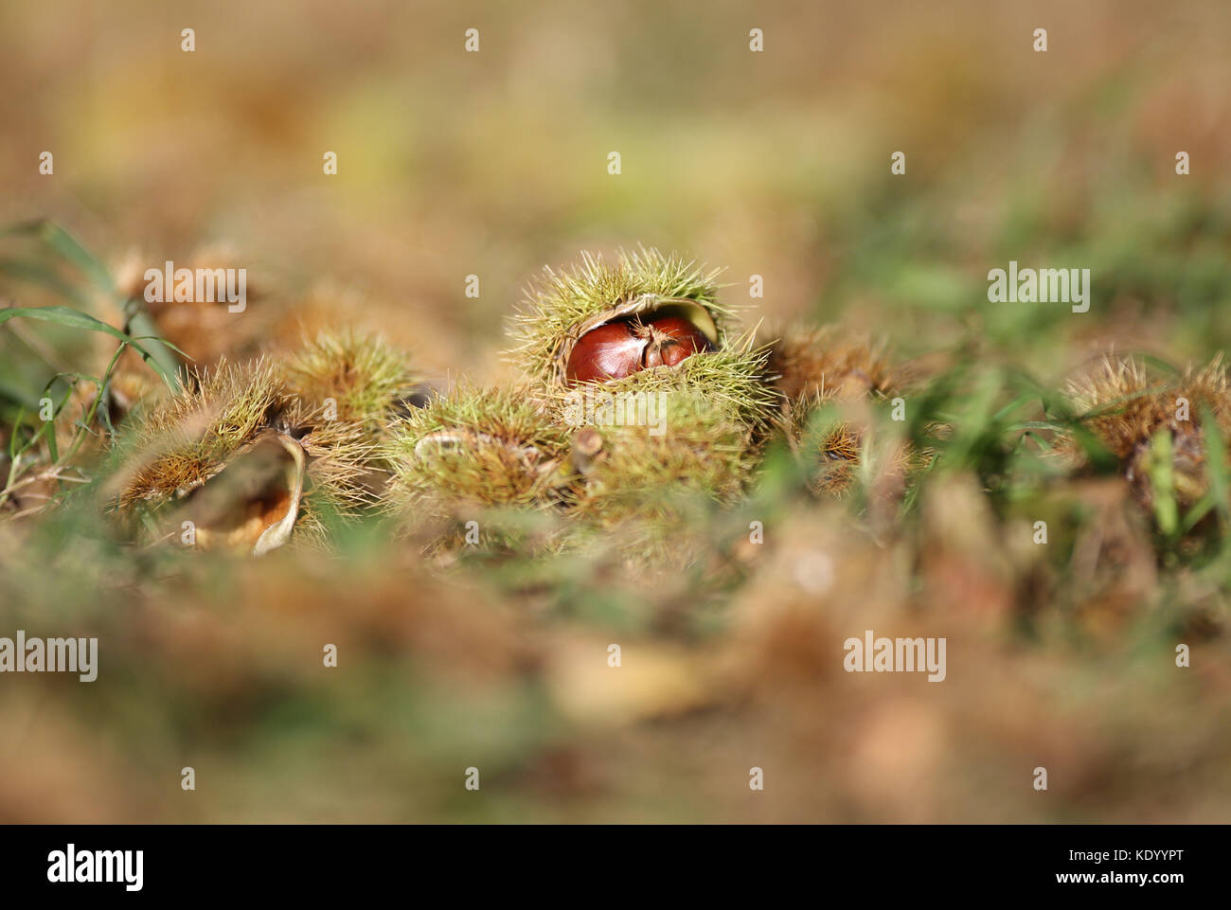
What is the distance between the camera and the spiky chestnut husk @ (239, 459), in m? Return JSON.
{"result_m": 0.40}
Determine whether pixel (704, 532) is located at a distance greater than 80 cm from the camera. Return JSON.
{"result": false}
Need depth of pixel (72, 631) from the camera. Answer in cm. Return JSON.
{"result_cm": 36}
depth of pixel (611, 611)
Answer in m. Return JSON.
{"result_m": 0.38}
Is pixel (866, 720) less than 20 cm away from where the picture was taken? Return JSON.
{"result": false}
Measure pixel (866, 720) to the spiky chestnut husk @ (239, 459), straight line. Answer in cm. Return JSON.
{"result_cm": 19}
